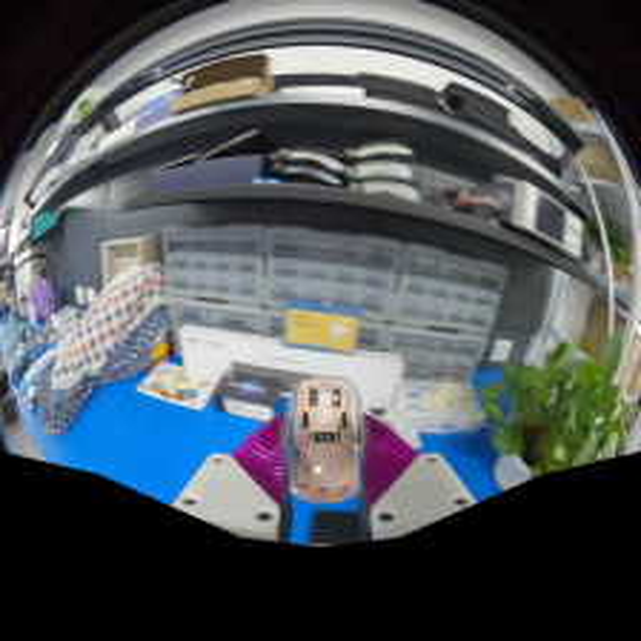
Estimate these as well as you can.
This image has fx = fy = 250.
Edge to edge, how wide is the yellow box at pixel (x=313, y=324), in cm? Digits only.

10

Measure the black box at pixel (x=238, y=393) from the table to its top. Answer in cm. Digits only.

6

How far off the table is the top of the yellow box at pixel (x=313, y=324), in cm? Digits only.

23

